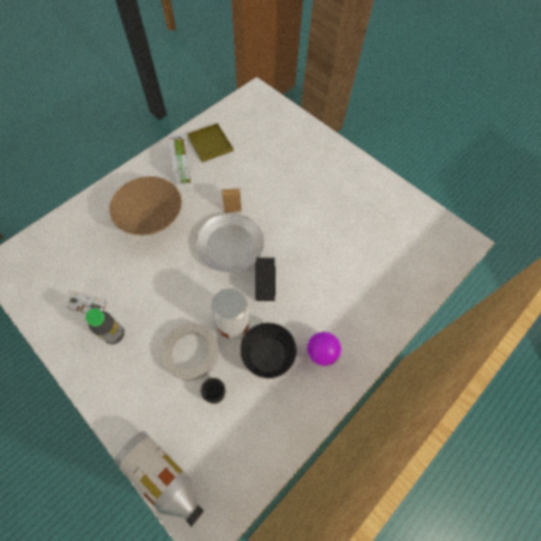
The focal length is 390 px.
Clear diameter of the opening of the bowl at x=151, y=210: 15.6 cm
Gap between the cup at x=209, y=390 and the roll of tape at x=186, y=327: 1.5 cm
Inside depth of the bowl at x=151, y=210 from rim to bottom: 5.7 cm
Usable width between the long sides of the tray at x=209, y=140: 8.3 cm
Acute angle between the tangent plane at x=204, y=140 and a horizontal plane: 1 deg
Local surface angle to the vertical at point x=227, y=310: 89 deg
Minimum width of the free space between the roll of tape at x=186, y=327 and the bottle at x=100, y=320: 8.9 cm
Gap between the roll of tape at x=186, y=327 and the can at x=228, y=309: 1.3 cm
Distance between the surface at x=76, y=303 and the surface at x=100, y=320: 15.0 cm
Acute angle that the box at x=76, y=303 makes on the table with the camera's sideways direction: 15 deg
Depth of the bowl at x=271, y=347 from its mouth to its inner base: 4.0 cm
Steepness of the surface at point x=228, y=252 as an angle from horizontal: 0 deg
